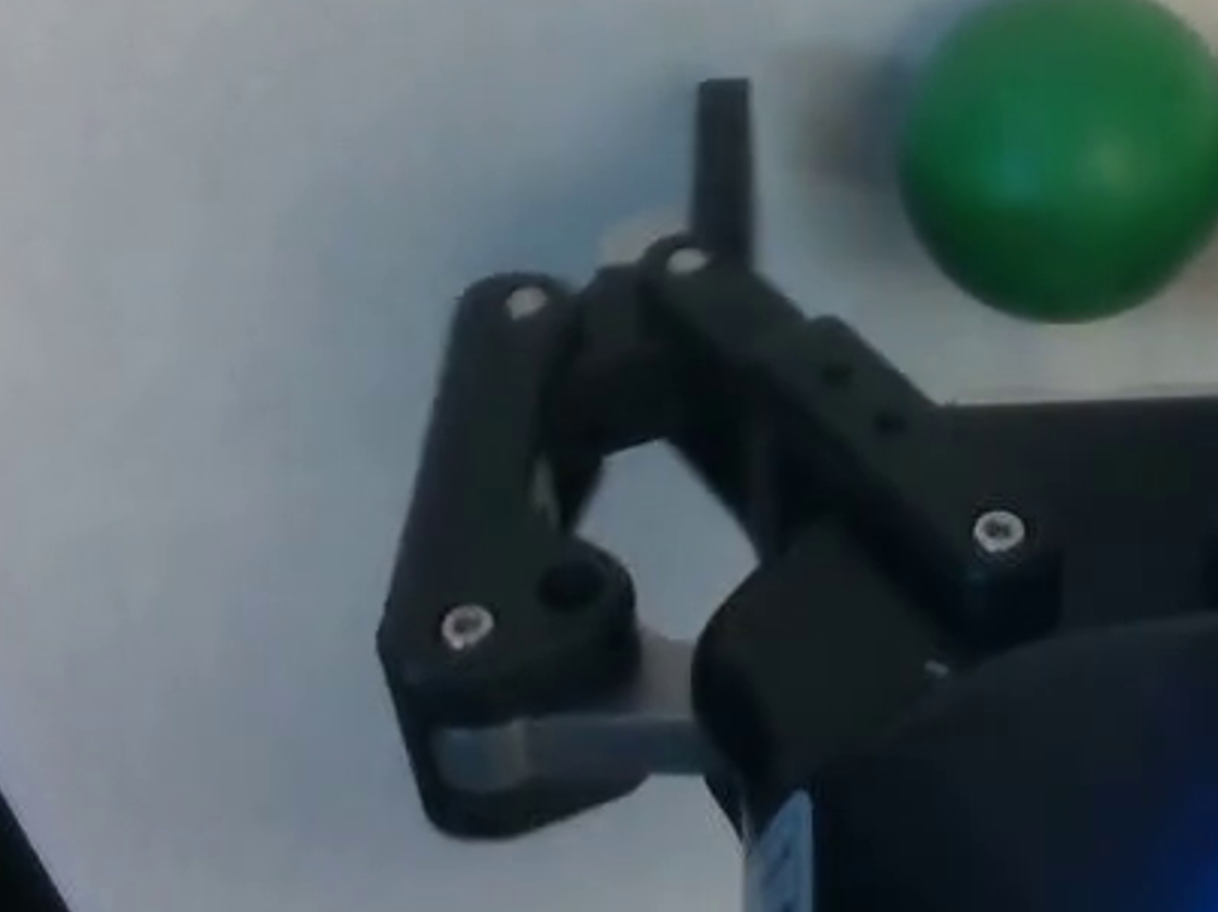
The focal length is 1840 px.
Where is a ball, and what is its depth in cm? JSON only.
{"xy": [1064, 149], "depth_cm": 22.1}
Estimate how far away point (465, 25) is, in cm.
25.8
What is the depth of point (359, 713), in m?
0.357
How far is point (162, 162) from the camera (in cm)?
27.6
